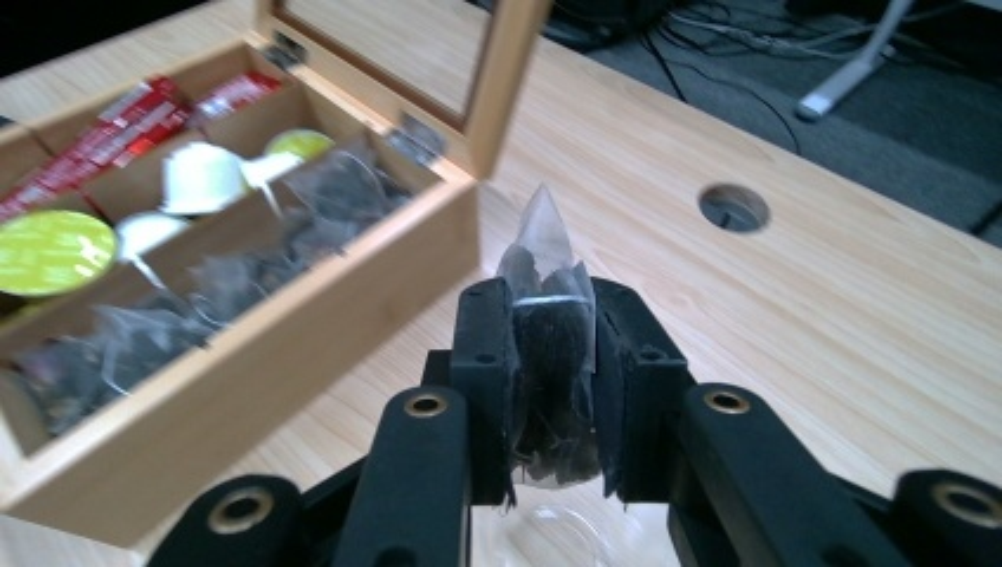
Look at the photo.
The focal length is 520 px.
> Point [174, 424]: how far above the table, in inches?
about 2.2 inches
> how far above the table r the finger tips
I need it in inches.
about 6.5 inches
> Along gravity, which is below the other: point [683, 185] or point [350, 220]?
point [683, 185]
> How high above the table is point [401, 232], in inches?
about 2.8 inches
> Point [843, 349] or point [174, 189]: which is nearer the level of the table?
point [843, 349]
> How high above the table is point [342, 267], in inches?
about 2.9 inches
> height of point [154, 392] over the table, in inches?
about 2.9 inches
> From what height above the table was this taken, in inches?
about 10.2 inches
